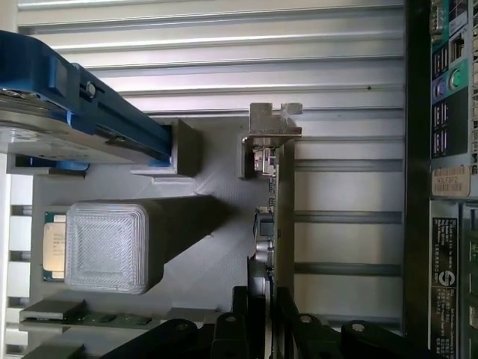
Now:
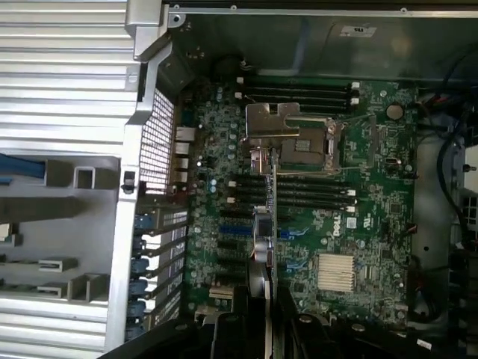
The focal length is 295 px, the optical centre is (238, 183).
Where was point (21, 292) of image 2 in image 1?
out of view
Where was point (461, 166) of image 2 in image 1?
out of view
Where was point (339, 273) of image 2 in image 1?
out of view
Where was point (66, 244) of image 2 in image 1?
[200, 284]
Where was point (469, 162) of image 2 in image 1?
out of view
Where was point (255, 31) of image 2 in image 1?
out of view
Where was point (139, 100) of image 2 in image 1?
out of view
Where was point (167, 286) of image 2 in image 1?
out of view
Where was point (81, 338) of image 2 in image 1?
out of view
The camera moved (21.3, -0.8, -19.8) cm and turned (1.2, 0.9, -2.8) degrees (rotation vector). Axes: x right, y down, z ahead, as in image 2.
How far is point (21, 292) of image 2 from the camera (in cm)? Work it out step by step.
Same point in image 1: out of view, so can't triangulate
Estimated depth ≈ 40.8 cm
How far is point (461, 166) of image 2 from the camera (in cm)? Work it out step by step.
Same point in image 1: out of view, so can't triangulate
Estimated depth ≈ 29.7 cm
